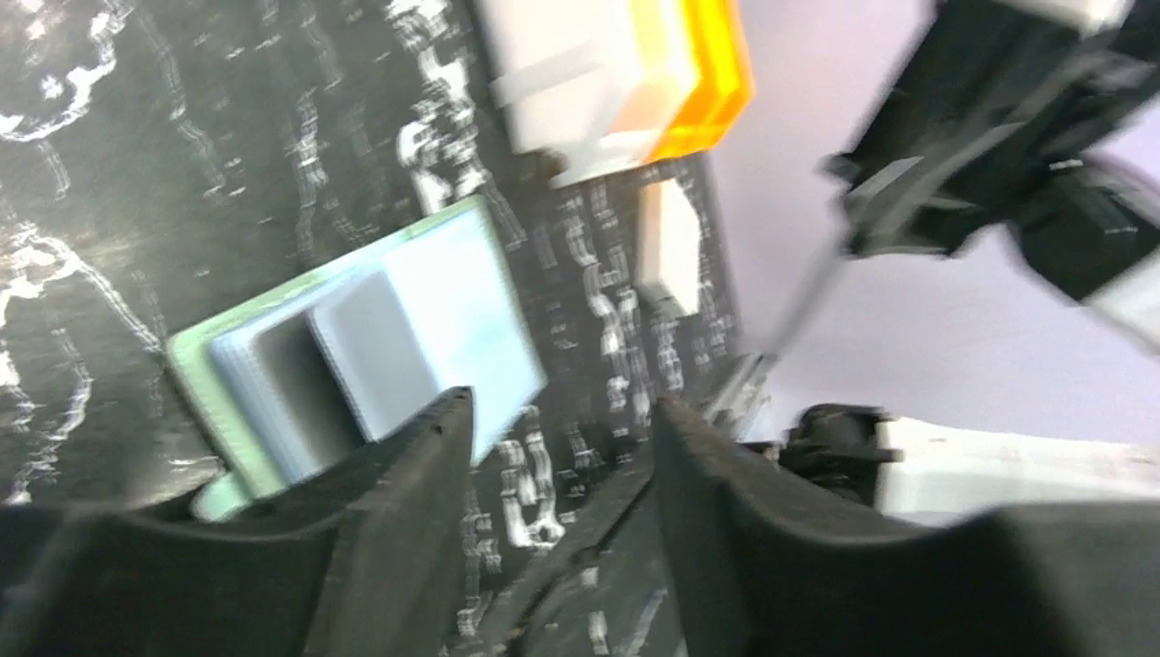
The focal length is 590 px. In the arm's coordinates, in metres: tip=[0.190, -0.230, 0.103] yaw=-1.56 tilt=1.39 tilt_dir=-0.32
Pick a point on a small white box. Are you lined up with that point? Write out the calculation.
Small white box: at (666, 226)
Where the gripper would land if lowered straight down: (324, 430)
Gap right in the picture ≈ 0.287 m
Gap up in the picture ≈ 0.205 m
Picture right, in the arm's axes = (cos(yaw), sin(yaw)) = (cos(-1.56), sin(-1.56)) = (0.011, -1.000)
Picture up, in the arm's axes = (-sin(yaw), cos(yaw)) = (1.000, 0.011)
Move = gap right * picture right + gap up * picture up = 0.287 * (0.011, -1.000) + 0.205 * (1.000, 0.011) = (0.208, -0.285) m
New position = tip + move = (0.190, -0.230) + (0.208, -0.285) = (0.398, -0.515) m
Distance to move = sqrt(0.208^2 + (-0.285)^2) = 0.353 m
Lined up (within 0.02 m)? 0.353 >= 0.02, so no
